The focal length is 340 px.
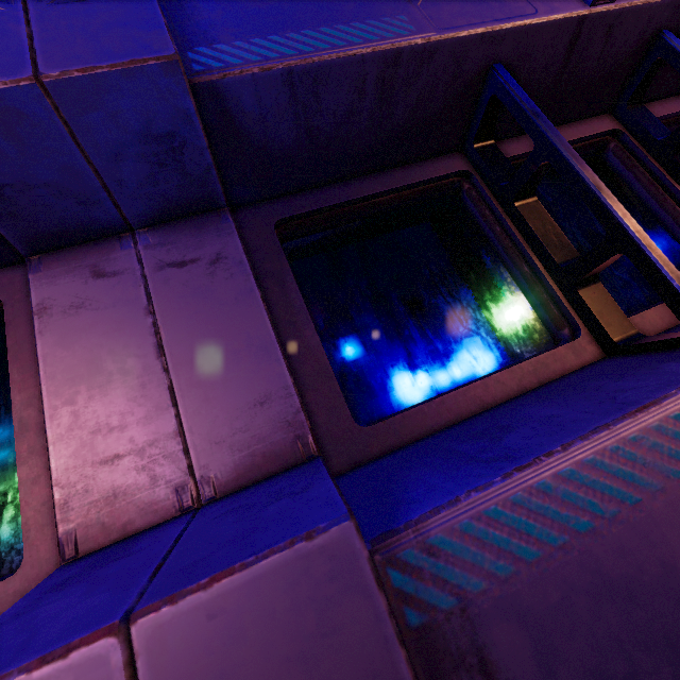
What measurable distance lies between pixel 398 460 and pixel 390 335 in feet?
2.28

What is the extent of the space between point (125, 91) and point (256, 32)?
65 cm

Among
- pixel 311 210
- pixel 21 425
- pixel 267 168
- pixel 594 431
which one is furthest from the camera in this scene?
pixel 311 210

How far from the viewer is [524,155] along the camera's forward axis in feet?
6.86

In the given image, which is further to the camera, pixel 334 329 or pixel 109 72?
pixel 334 329

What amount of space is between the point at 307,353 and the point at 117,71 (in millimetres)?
1175

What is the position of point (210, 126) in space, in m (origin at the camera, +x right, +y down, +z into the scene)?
(-0.55, -0.91, 1.45)

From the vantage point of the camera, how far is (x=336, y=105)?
1574 mm

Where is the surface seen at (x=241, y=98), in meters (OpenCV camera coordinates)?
(-0.41, -1.00, 1.41)

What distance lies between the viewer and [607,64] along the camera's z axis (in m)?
1.97

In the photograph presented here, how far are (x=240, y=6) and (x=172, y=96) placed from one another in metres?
0.68

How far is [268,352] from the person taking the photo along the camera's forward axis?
4.47 ft

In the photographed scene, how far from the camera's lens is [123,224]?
1.49 metres

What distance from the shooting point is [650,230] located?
2.15 metres

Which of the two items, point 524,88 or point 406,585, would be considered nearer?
point 406,585

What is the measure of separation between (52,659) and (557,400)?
149cm

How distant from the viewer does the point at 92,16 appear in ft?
3.91

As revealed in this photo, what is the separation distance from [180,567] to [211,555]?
0.07m

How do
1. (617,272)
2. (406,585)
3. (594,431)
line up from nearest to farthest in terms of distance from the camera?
(406,585) → (594,431) → (617,272)

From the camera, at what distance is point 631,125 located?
2.18 m

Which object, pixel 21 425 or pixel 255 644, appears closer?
pixel 255 644

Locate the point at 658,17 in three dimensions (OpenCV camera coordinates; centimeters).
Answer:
(176, -178, 188)

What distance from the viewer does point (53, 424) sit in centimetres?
121
